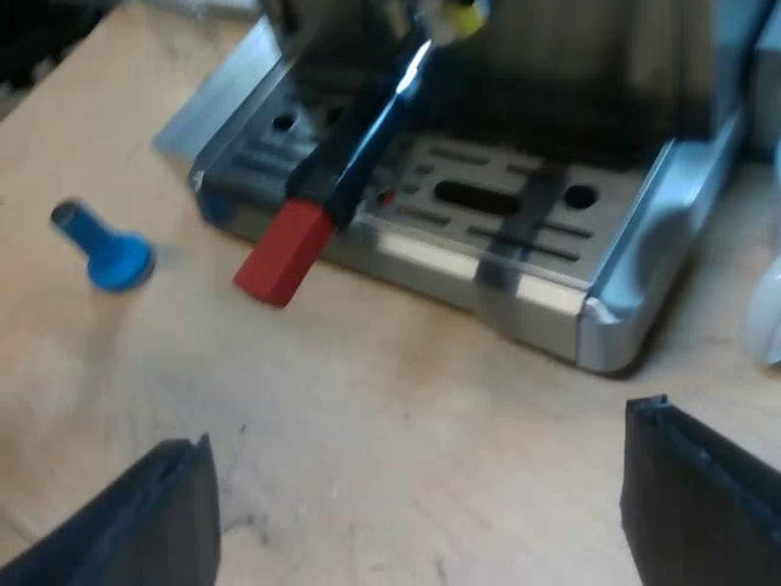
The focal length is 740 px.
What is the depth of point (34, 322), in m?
0.565
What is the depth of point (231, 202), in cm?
49.9
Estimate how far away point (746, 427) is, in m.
0.367
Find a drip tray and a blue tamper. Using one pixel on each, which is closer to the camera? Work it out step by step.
Drip tray: pixel (489, 232), depth ≈ 40.9 cm
Blue tamper: pixel (106, 252), depth ≈ 53.8 cm
Compare the depths: 40.9 < 53.8
Answer: drip tray
